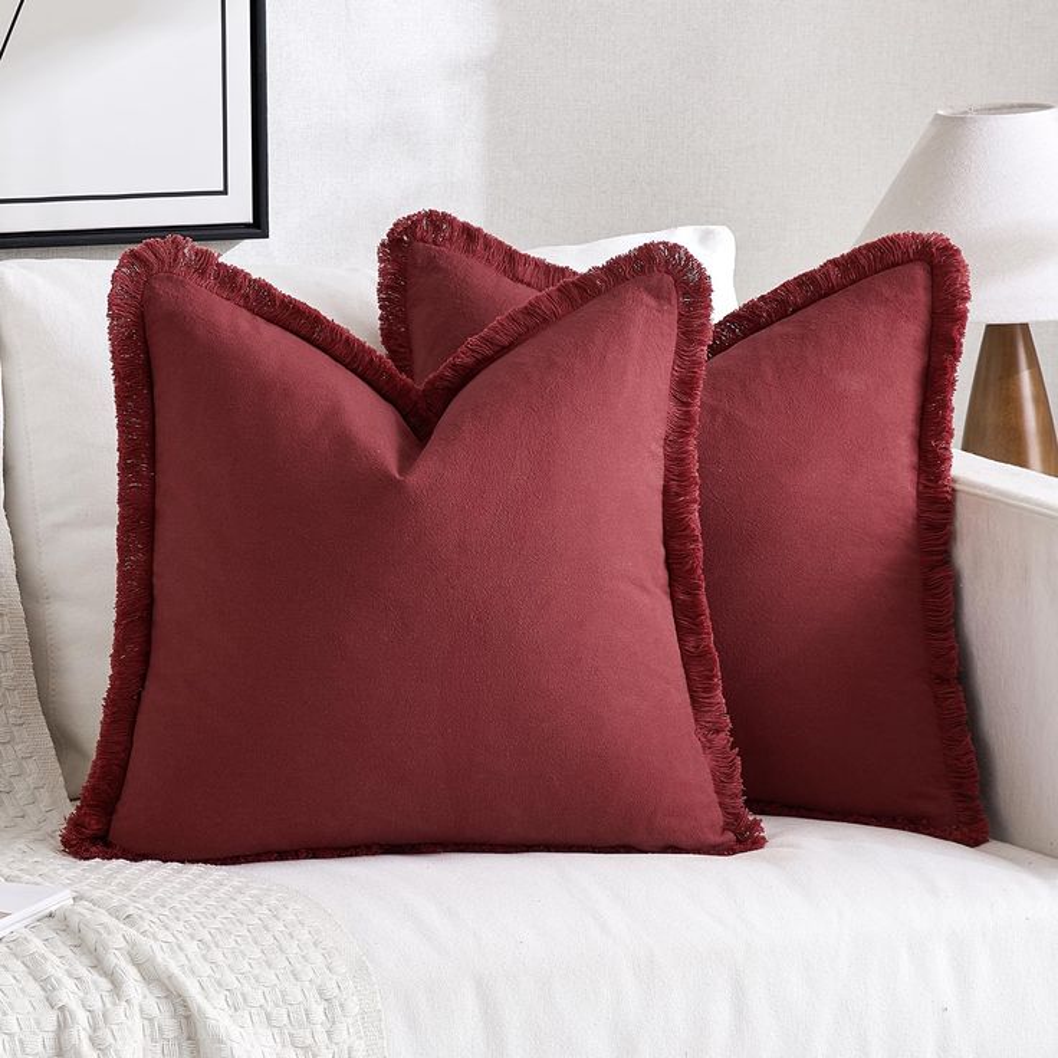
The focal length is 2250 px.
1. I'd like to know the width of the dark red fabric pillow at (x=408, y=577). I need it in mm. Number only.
400
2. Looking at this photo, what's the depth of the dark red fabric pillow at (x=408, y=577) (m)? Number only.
1.525
